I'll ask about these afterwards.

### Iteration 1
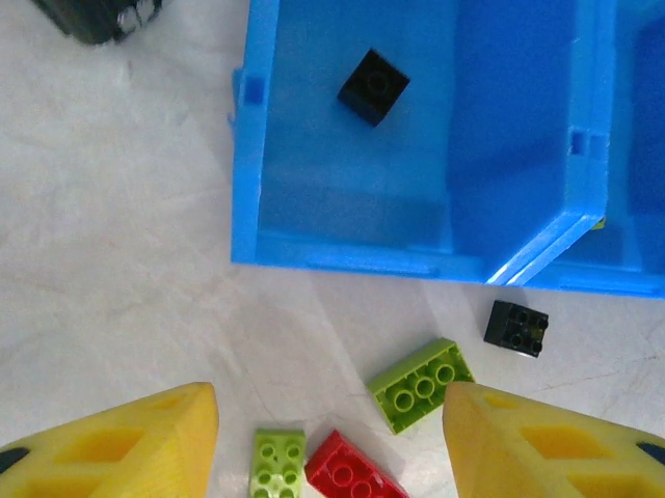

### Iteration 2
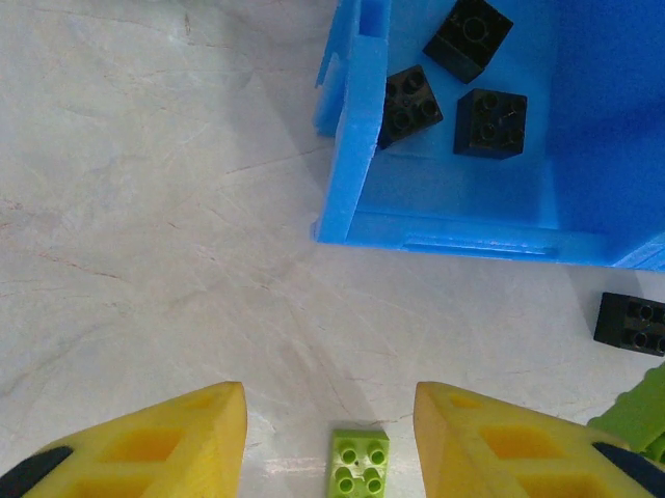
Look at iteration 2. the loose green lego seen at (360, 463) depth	22.3cm
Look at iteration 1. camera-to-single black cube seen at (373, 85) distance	25.6cm
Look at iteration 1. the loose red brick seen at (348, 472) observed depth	25.1cm
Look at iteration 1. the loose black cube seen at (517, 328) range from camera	27.6cm
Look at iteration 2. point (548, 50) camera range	24.1cm
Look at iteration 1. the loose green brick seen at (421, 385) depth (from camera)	26.7cm
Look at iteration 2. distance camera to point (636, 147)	18.3cm
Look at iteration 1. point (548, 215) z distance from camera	18.5cm
